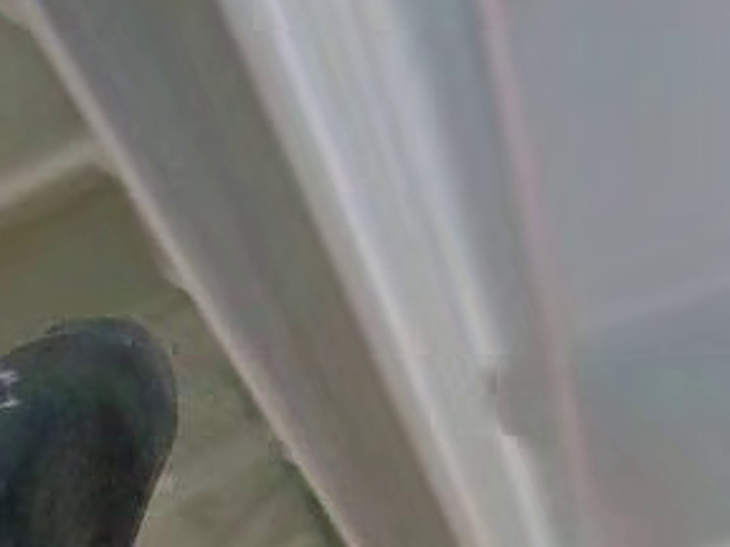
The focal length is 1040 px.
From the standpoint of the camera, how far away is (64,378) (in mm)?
81

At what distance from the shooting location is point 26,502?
0.228ft

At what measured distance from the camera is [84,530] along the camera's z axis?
8.0cm

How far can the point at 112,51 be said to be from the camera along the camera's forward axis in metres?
0.207

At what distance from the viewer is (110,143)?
8.80 inches

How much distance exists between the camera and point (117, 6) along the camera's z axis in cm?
20.0

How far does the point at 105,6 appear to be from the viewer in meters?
0.200

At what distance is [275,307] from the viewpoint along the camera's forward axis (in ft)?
0.874

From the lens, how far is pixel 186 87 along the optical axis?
0.699 feet

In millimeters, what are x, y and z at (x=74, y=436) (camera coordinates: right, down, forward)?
(-22, 12, 78)

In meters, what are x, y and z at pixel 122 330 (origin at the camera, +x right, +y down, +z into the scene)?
(-0.022, 0.005, 0.097)

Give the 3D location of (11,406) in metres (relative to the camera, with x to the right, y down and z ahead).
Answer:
(-0.025, 0.009, 0.074)
